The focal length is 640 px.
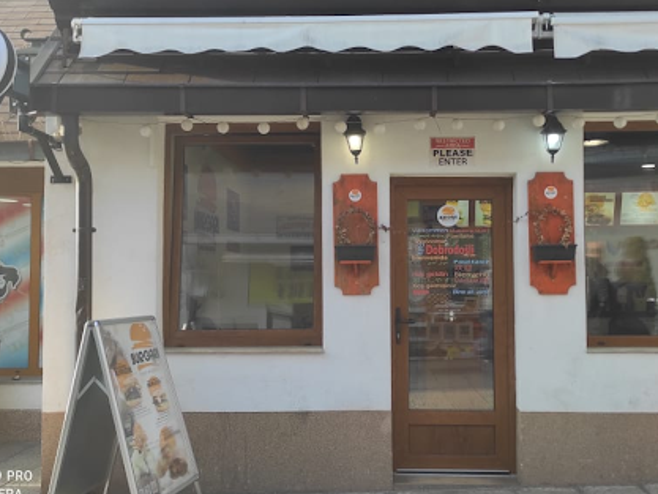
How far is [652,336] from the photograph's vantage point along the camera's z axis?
5.25 meters

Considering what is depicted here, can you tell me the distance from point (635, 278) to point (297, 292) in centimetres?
290

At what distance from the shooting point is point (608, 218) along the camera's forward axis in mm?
5399

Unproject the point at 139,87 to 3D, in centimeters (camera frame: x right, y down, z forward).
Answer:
(-135, -114, 461)

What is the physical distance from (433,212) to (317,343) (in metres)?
1.48

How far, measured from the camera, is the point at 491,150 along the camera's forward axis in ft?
17.1

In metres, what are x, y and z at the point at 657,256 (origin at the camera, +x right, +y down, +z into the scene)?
(2.84, 0.08, 5.43)

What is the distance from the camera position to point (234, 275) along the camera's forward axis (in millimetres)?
5583

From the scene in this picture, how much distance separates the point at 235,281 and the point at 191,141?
4.17ft

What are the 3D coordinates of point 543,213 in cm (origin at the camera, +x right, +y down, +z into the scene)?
(173, -27, 509)

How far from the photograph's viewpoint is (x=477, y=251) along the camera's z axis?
5.44 metres

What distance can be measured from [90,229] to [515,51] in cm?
349

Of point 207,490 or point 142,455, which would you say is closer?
point 142,455

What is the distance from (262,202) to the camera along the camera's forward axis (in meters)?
5.59

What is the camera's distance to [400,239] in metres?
5.43

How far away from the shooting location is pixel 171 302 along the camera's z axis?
542cm

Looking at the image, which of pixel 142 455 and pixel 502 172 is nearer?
pixel 142 455

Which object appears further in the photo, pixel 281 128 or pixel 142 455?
pixel 281 128

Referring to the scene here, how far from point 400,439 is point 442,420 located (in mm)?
393

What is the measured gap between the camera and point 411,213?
215 inches

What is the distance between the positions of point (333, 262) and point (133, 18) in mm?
2391
